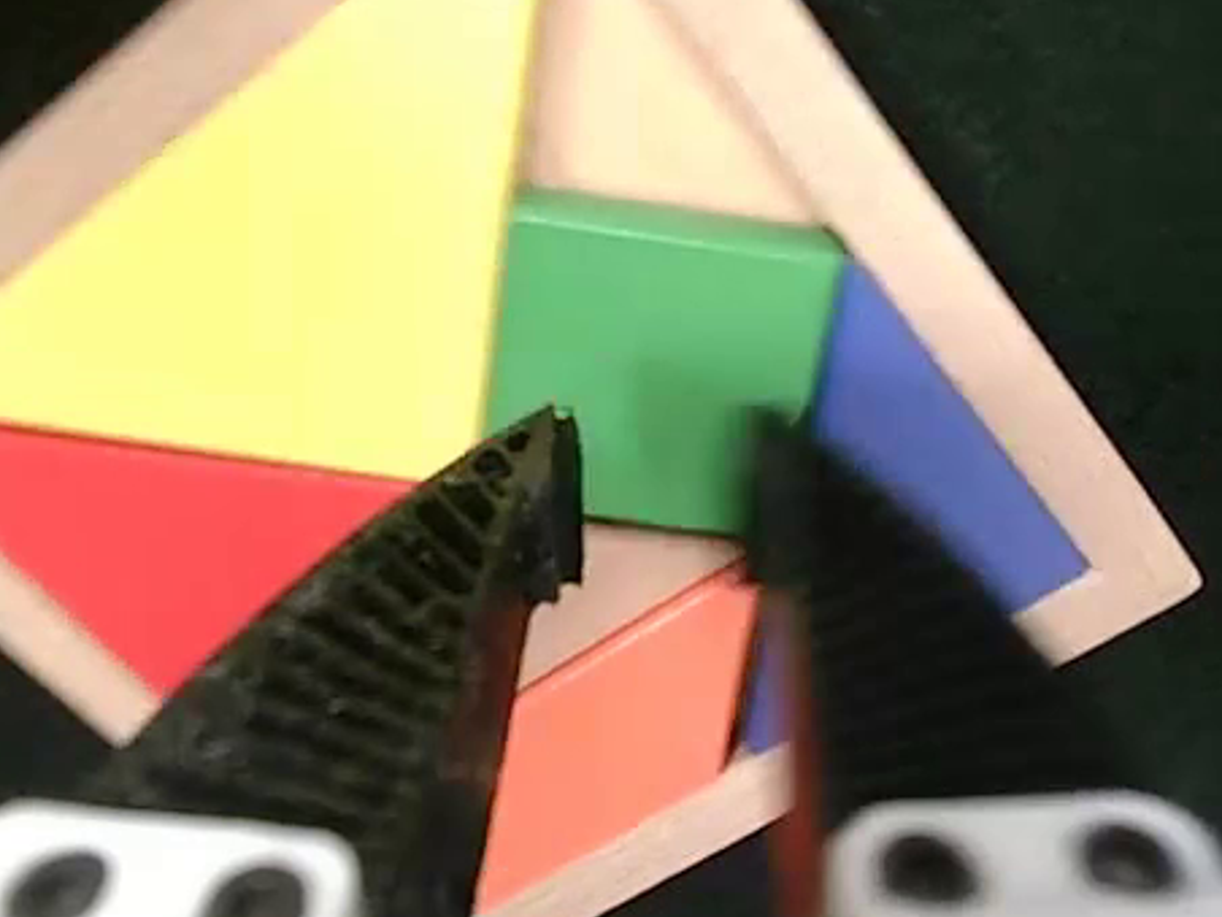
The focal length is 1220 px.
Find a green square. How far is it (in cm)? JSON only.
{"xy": [655, 320], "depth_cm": 12.8}
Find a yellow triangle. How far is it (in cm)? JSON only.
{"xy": [282, 293], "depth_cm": 12.7}
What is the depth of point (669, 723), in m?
0.15
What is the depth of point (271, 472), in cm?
13.5
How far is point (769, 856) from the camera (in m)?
0.16
